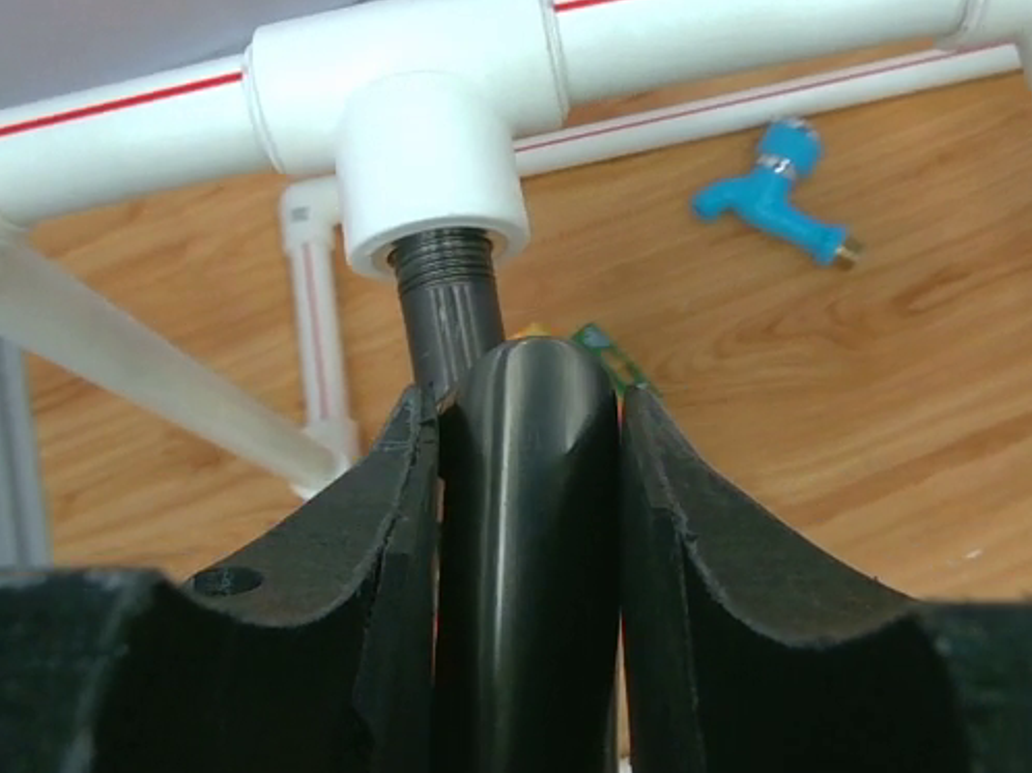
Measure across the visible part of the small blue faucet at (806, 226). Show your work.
Actual size ≈ 8.1 cm
Edge pixels: (752, 170), (843, 264)
Size in the image = √((843 − 752)² + (264 − 170)²) = 131 px
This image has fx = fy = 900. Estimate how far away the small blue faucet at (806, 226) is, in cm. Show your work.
Distance = focal length × actual size / size in the image = 900 × 8.1 / 131 = 55.6 cm
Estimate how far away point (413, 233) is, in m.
0.17
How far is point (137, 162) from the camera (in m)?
0.18
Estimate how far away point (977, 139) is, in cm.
59.3
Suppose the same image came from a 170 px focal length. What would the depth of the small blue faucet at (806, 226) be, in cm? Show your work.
Distance = focal length × actual size / size in the image = 170 × 8.1 / 131 = 10.5 cm
